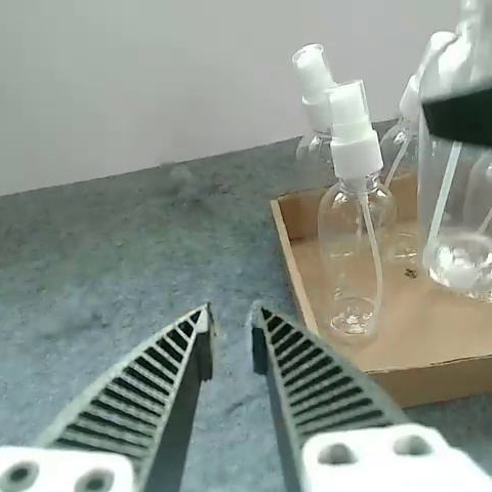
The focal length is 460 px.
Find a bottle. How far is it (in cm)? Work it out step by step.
Pixel: (356, 219)
Endpoints: (319, 211), (395, 211)
Span in the image = 395 - 319 = 76 px
Real span ≈ 3.8 cm
Depth = focal length × real span / span in the image = 460 × 3.8 / 76 = 23.0 cm
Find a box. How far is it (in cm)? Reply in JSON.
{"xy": [445, 347], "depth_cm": 26.3}
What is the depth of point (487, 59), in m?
0.144
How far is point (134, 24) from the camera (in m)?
0.388
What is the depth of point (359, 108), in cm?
20.8
